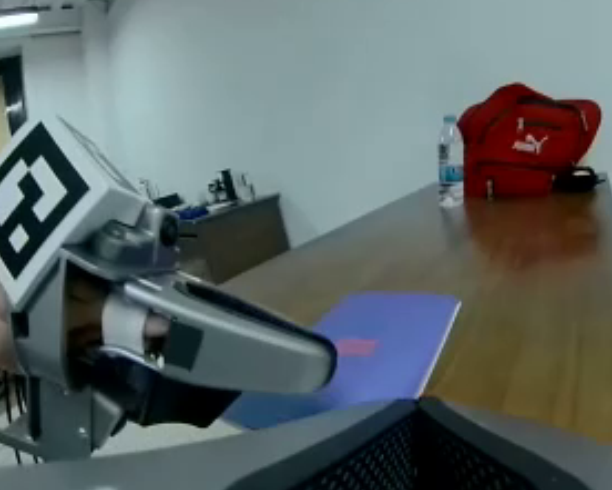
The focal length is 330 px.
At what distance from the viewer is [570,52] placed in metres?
0.660

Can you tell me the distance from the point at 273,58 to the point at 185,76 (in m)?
0.877

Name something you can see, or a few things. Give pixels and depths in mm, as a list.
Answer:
- notebook (373, 333): 321 mm

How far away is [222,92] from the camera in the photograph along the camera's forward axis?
1.838m

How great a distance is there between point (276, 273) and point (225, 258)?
3.565ft

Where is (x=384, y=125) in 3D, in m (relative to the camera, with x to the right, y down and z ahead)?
(0.277, -0.452, 1.196)

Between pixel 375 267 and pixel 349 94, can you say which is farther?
pixel 349 94

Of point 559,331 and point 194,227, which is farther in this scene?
point 194,227

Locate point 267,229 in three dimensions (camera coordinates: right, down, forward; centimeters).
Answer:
(-19.7, -7.8, 176.0)

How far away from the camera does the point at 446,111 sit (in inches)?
39.52

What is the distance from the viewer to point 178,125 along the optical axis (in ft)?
7.502

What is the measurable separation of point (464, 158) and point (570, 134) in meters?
0.277

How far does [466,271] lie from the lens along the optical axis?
391 mm

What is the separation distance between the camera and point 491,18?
79.3cm

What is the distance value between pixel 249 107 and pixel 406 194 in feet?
3.370

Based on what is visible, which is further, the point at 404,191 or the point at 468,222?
the point at 404,191

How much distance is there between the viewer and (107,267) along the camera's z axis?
152 mm

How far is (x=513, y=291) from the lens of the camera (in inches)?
12.26
